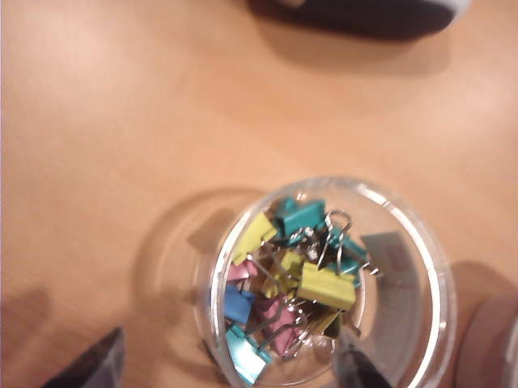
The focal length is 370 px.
Is the clips leftward or rightward of the gripper?
Answer: Right
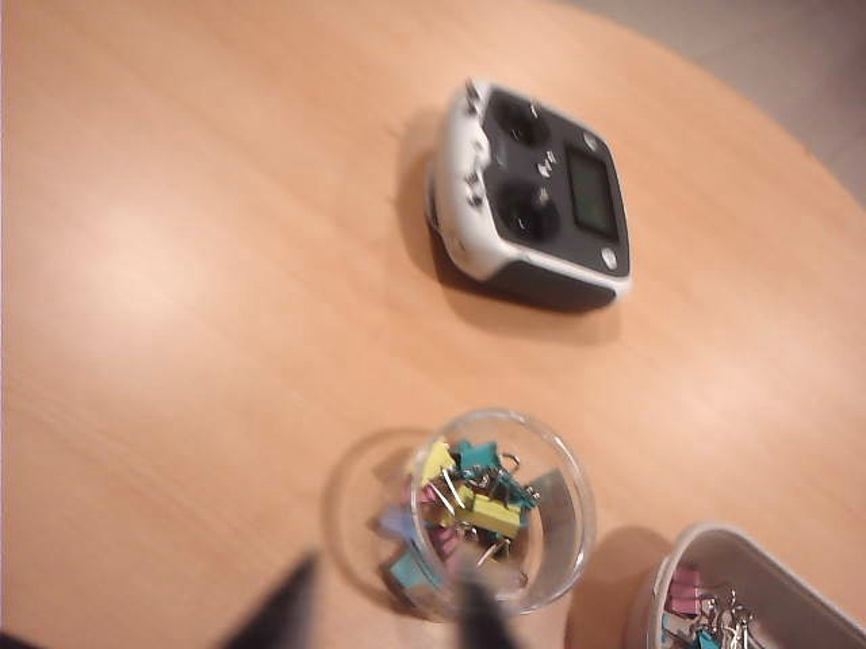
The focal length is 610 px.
Is the clips seen at column 466, row 500 leftward or rightward of the gripper?
Answer: Right
